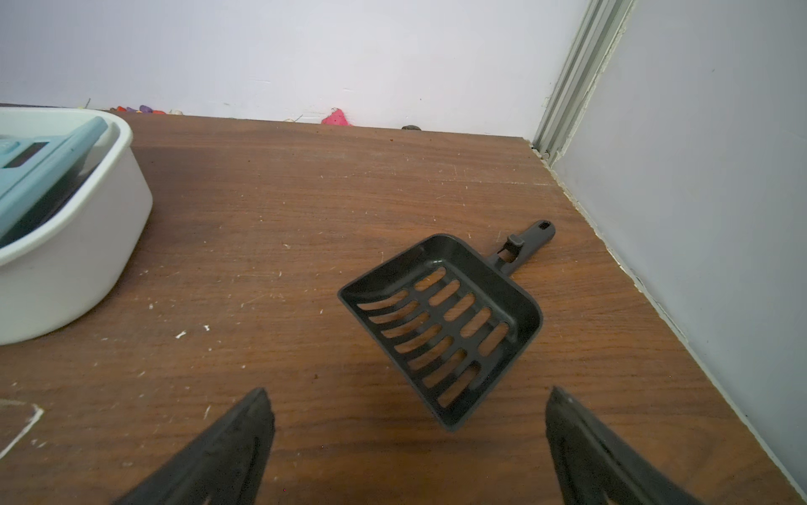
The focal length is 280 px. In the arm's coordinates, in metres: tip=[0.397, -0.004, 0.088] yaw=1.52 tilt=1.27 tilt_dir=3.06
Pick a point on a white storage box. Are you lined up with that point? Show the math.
White storage box: at (102, 225)
Where the gripper would land, going straight down: (391, 463)
Offset right in the picture ≈ -0.187 m
Offset up in the picture ≈ 0.098 m
Picture right, in the arm's axes = (cos(yaw), sin(yaw)) = (cos(1.52), sin(1.52)) = (0.051, 0.999)
Picture up, in the arm's axes = (-sin(yaw), cos(yaw)) = (-0.999, 0.051)
Move = offset right × picture right + offset up × picture up = -0.187 × (0.051, 0.999) + 0.098 × (-0.999, 0.051) = (-0.107, -0.182) m
Goal = tip + move = (0.397, -0.004) + (-0.107, -0.182) = (0.290, -0.186) m
Distance to move = √((-0.107)² + (-0.182)²) = 0.211 m
Lined up (within 0.02 m)? 0.211 ≥ 0.02, so no
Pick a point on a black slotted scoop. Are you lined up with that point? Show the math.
Black slotted scoop: at (438, 304)
Where the gripper would land, going straight down: (391, 463)
Offset right in the picture ≈ 0.032 m
Offset up in the picture ≈ 0.095 m
Picture right, in the arm's axes = (cos(yaw), sin(yaw)) = (cos(1.52), sin(1.52)) = (0.051, 0.999)
Picture up, in the arm's axes = (-sin(yaw), cos(yaw)) = (-0.999, 0.051)
Move = offset right × picture right + offset up × picture up = 0.032 × (0.051, 0.999) + 0.095 × (-0.999, 0.051) = (-0.093, 0.037) m
Goal = tip + move = (0.397, -0.004) + (-0.093, 0.037) = (0.304, 0.033) m
Distance to move = √((-0.093)² + 0.037²) = 0.100 m
Lined up (within 0.02 m)? 0.100 ≥ 0.02, so no
